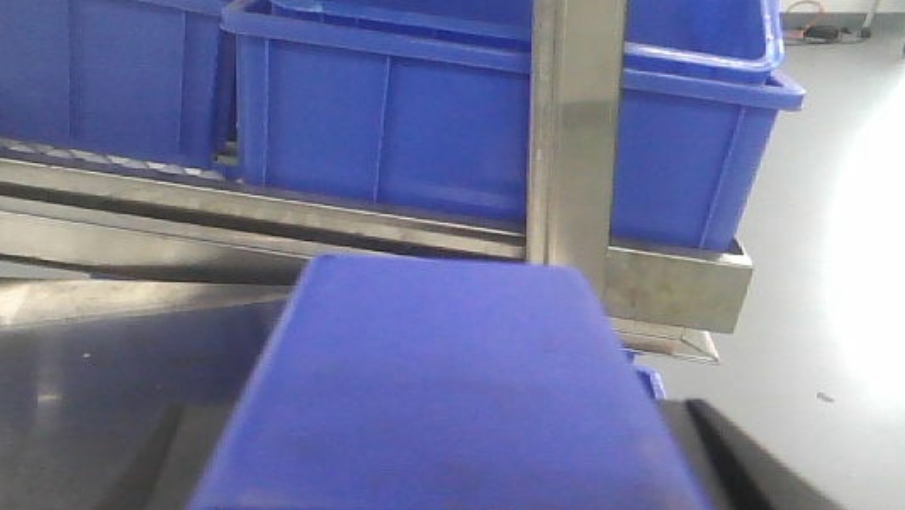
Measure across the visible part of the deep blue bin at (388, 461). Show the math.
True size: about 4.2 cm
Edge pixels: (211, 461), (683, 461)
Size in the image = 683 - 211 = 472 px
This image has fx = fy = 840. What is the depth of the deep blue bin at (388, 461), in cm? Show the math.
Depth = focal length * true size / size in the image = 840 * 4.2 / 472 = 7.5 cm
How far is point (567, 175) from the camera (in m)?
0.635
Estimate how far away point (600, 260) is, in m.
0.660
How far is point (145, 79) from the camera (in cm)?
76.7
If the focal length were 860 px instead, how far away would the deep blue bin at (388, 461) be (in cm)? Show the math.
Depth = focal length * true size / size in the image = 860 * 4.2 / 472 = 7.7 cm
